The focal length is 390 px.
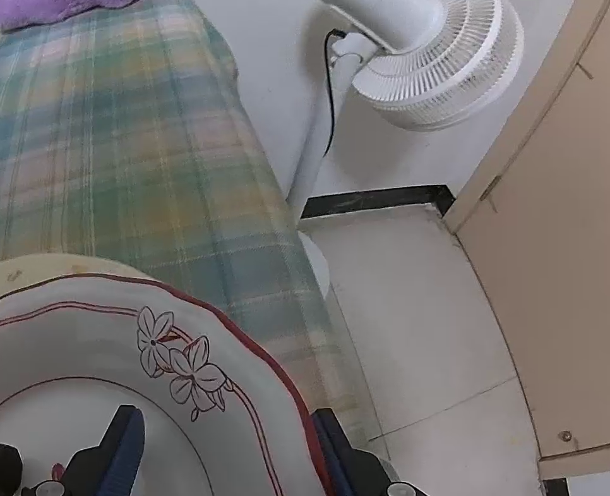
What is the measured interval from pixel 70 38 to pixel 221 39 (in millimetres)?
265

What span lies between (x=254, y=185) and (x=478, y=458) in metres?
1.017

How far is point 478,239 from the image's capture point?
3.771 ft

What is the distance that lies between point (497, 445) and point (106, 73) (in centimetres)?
118.1

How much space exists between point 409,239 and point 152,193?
1068 millimetres

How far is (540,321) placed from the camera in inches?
37.16

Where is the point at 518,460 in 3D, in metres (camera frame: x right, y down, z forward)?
(0.667, 0.566, 0.895)

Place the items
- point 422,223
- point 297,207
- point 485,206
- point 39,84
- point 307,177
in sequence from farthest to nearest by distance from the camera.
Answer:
point 422,223
point 485,206
point 297,207
point 307,177
point 39,84

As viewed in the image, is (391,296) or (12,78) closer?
(12,78)

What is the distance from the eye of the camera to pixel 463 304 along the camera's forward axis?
112.3 centimetres

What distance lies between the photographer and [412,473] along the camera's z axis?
0.835 metres

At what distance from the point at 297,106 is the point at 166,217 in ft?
2.062

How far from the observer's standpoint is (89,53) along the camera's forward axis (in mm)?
307

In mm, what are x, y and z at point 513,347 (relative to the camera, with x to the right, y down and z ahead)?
(655, 267, 1047)

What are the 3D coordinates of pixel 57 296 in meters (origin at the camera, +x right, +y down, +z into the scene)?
(-0.085, 0.014, 0.115)

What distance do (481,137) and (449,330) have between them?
0.561 metres

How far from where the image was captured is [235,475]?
93mm

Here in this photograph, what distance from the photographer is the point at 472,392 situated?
3.215ft

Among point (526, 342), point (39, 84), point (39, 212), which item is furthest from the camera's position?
point (526, 342)

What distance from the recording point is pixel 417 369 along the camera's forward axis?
984 mm

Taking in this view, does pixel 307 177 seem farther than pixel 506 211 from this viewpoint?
No

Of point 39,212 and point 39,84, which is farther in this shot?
point 39,84

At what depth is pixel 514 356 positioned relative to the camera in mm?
1043
